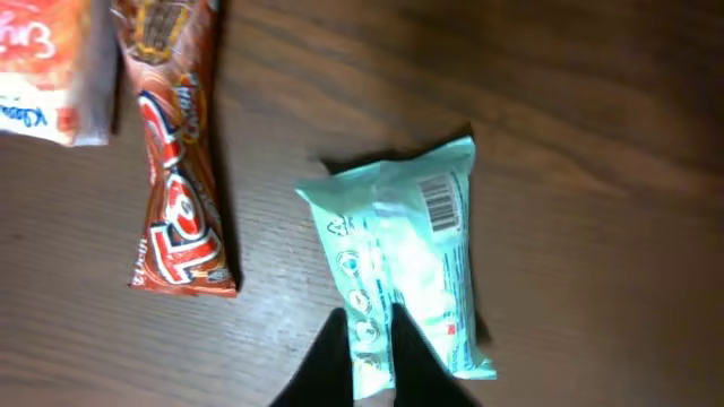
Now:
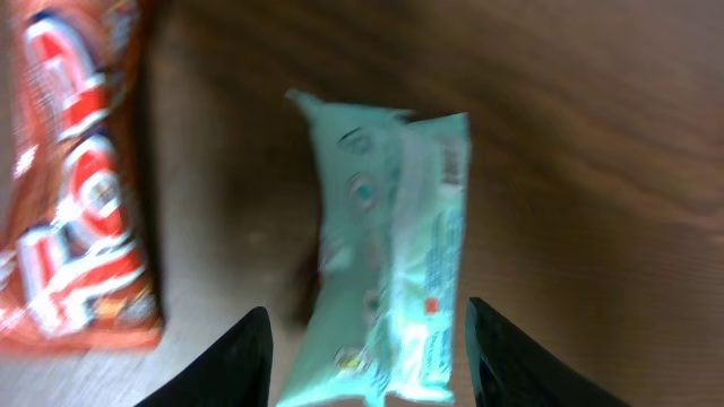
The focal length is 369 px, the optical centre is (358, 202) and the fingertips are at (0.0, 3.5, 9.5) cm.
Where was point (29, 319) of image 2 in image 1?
[160, 274]
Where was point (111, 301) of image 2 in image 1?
[201, 269]
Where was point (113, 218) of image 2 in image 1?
[192, 222]
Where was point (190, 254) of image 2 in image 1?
[254, 236]
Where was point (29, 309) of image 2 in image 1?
[159, 269]
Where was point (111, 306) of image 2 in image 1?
[201, 272]
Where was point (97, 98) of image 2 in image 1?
[175, 146]
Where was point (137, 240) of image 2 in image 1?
[211, 233]
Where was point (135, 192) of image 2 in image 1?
[211, 198]
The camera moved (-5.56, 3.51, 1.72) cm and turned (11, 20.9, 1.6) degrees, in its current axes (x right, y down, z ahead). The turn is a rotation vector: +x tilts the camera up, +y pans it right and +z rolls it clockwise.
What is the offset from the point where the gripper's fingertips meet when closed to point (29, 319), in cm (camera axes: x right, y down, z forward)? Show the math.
Match in image 1: (160, 274)
Lens distortion: small
With the camera's turn undone = (160, 274) rotated by (-11, -20.9, -1.6) degrees = (-92, 405)
Shift in x = -92 − 29 = -121 px
Pixels from centre = -92 − 358 = -450 px
Depth = (focal length × move right − pixels from centre × move ahead) ÷ shift = (369 × (-5.56) − (-450) × 1.72) ÷ (-121) = (-2051.64 − (-774)) ÷ (-121) = -1277.64 ÷ (-121) = 10.6 cm
Right of the camera ≈ -9.6 cm
Down from the camera ≈ 3.4 cm
Offset = (right, down, depth) − fingertips = (-9.6, 3.4, 10.6) − (0.0, 3.5, 9.5) = (-9.6, -0.1, 1.1) cm
Between the fingers? no
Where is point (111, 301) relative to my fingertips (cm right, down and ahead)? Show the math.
Match in image 1: (201, 269)
Lens distortion: small
With the camera's turn undone = (201, 269) rotated by (-11, -20.9, -1.6) degrees = (-14, 387)
Shift in x = -14 − 111 = -125 px
Pixels from centre = -14 − 358 = -372 px
Depth = (focal length × move right − pixels from centre × move ahead) ÷ shift = (369 × (-5.56) − (-372) × 1.72) ÷ (-125) = (-2051.64 − (-639.84)) ÷ (-125) = -1411.8 ÷ (-125) = 11.3 cm
Right of the camera ≈ -7.7 cm
Down from the camera ≈ 3.1 cm
Offset = (right, down, depth) − fingertips = (-7.7, 3.1, 11.3) − (0.0, 3.5, 9.5) = (-7.7, -0.4, 1.8) cm
Between the fingers? no
